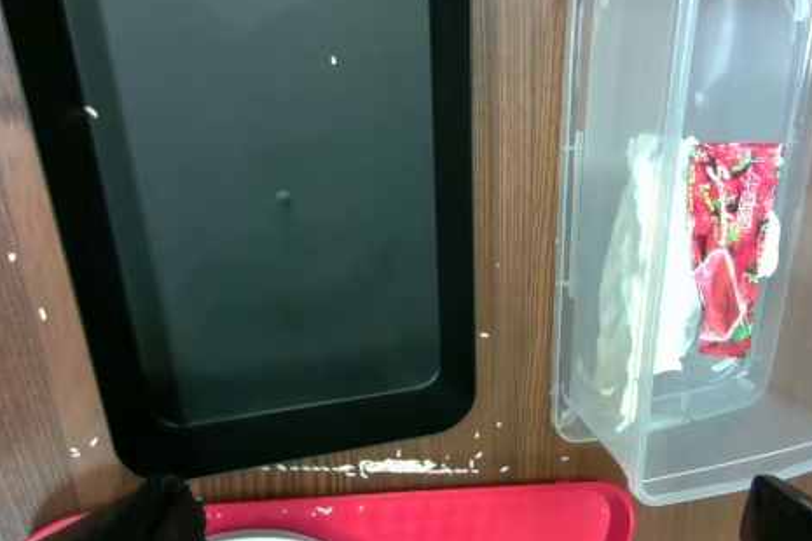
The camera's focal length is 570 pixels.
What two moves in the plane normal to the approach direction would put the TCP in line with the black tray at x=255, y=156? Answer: left: 11.0 centimeters; up: 1.4 centimeters
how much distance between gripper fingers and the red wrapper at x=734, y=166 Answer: 30.9 centimeters
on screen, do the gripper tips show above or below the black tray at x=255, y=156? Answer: below
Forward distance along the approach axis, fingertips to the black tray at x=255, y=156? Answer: 22.0 centimeters
